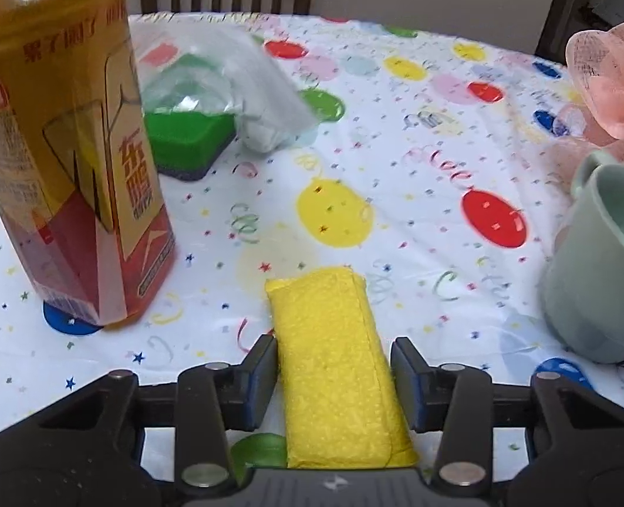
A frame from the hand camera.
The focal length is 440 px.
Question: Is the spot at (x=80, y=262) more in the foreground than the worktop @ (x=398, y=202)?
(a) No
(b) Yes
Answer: b

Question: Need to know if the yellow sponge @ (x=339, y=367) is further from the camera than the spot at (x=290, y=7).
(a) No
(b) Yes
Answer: a

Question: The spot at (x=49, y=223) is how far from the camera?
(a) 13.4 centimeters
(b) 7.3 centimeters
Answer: a

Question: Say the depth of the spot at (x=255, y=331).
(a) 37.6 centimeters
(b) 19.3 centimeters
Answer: b

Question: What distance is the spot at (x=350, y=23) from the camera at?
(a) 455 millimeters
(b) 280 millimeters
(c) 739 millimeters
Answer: a

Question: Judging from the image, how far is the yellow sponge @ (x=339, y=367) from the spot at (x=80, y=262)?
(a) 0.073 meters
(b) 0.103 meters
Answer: b

